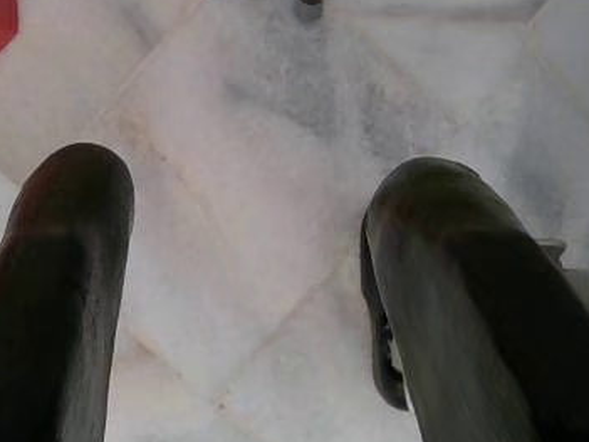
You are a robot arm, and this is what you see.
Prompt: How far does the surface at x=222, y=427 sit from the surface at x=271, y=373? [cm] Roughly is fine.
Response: 7 centimetres

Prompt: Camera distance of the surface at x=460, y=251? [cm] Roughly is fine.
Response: 8 centimetres

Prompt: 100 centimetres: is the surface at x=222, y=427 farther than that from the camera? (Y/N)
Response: N

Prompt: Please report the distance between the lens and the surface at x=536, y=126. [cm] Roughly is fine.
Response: 64 centimetres

